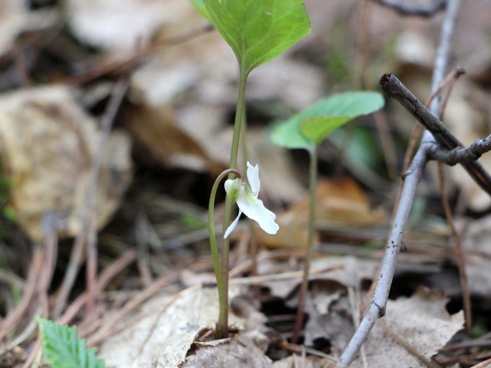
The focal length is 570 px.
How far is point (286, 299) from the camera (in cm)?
13.0
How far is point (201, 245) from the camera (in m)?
0.170
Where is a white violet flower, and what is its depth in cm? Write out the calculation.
Location: (250, 201)
Edge pixels: (247, 163), (267, 232)
Apparent size = sqrt((267 - 247)^2 + (232 - 163)^2) = 72 px
Physical size ≈ 1.2 cm
Distance = focal length * physical size / apparent size = 570 * 1.2 / 72 = 9.5 cm
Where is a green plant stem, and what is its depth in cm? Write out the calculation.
Location: (227, 203)
Edge pixels: (222, 336), (241, 68)
Apparent size = sqrt((241 - 222)^2 + (336 - 68)^2) = 269 px
Physical size ≈ 4.7 cm
Distance = focal length * physical size / apparent size = 570 * 4.7 / 269 = 10.0 cm
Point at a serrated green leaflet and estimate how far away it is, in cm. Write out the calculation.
Location: (325, 118)
Edge pixels: (273, 142), (380, 94)
Apparent size = sqrt((380 - 273)^2 + (142 - 94)^2) = 117 px
Physical size ≈ 2.5 cm
Distance = focal length * physical size / apparent size = 570 * 2.5 / 117 = 12.2 cm
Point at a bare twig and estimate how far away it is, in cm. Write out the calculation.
Location: (90, 195)
Edge pixels: (57, 317), (121, 78)
Apparent size = sqrt((121 - 57)^2 + (317 - 78)^2) = 247 px
Physical size ≈ 7.1 cm
Distance = focal length * physical size / apparent size = 570 * 7.1 / 247 = 16.4 cm
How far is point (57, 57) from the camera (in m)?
0.228
